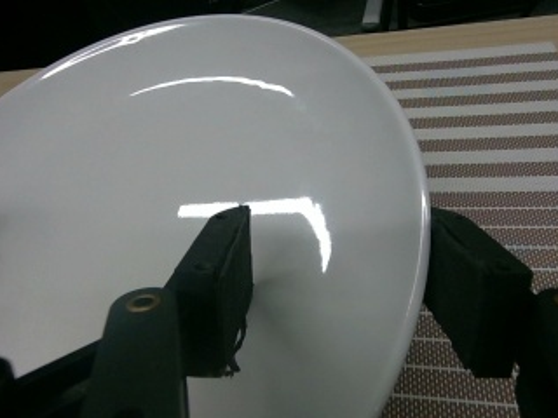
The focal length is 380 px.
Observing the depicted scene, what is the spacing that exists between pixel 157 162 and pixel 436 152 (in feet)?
0.559

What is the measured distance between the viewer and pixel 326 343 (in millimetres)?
91

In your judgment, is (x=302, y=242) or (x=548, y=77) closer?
(x=302, y=242)

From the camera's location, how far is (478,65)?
0.924 feet

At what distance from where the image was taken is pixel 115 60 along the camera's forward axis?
7.19 inches

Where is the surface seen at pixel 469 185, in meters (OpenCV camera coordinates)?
(0.114, -0.014, 0.219)

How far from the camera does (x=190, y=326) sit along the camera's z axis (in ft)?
0.236

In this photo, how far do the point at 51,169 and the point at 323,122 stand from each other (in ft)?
0.407

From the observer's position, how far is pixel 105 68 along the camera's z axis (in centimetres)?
18.3

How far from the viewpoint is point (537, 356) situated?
61 millimetres

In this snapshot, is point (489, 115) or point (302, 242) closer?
point (302, 242)

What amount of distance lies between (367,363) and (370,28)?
63.75 inches

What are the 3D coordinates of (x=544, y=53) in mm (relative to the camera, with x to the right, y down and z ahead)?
(203, -119, 275)

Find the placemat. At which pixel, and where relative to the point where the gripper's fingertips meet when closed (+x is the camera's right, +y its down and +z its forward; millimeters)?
(525,148), offset (138, -44, 114)

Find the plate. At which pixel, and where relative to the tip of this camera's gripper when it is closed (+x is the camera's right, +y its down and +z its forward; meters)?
[150, 148], offset (-0.074, -0.034, 0.064)

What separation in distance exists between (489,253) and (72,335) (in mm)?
132

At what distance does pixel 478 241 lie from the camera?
0.252 feet

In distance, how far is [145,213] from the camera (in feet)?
0.540

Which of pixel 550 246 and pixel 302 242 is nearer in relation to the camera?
pixel 302 242
